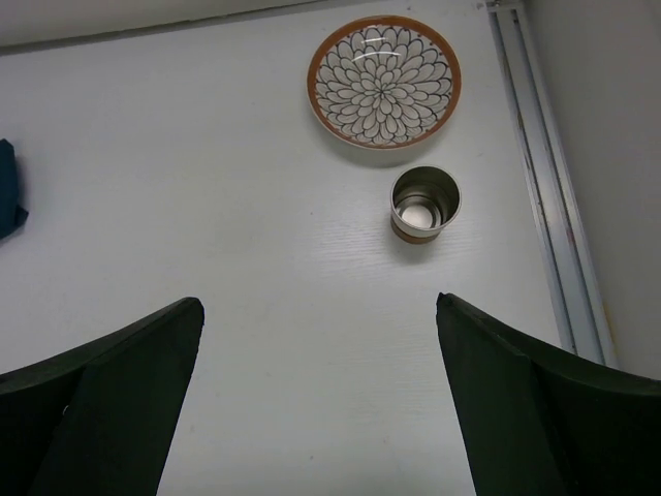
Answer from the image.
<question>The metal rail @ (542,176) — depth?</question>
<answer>about 0.543 meters</answer>
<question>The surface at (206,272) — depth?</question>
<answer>about 0.533 meters</answer>
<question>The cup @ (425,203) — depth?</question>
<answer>about 0.528 meters</answer>
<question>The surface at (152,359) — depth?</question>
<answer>about 0.108 meters</answer>
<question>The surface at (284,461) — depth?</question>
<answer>about 0.475 meters</answer>
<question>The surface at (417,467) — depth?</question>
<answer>about 0.463 meters</answer>
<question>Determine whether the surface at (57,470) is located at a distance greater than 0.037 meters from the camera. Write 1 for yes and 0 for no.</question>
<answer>1</answer>
